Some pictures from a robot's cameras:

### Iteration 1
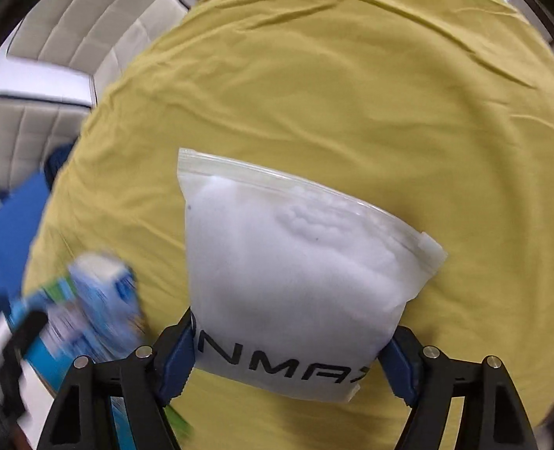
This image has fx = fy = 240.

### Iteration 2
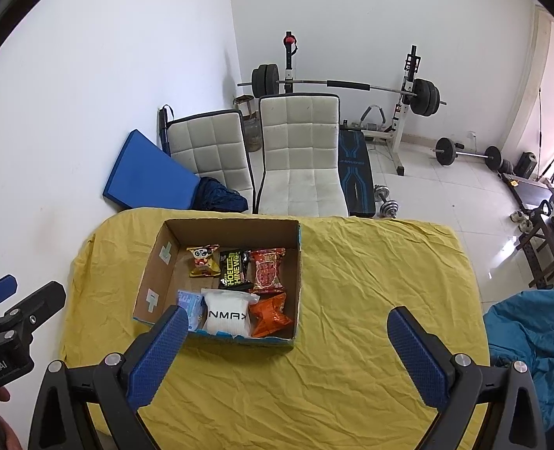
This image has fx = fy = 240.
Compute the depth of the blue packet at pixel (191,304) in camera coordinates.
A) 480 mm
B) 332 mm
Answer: A) 480 mm
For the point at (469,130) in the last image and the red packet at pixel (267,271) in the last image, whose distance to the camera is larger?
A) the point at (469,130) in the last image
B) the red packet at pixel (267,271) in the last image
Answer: A) the point at (469,130) in the last image
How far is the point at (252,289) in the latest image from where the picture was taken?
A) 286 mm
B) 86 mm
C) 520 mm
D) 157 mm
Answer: C) 520 mm
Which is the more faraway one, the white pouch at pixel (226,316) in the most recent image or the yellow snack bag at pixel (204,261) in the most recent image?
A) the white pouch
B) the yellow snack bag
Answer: B) the yellow snack bag
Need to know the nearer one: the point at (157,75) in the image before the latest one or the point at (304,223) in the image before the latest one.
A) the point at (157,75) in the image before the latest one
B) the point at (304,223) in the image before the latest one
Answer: B) the point at (304,223) in the image before the latest one
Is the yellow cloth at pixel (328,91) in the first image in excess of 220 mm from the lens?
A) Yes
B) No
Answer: B) No
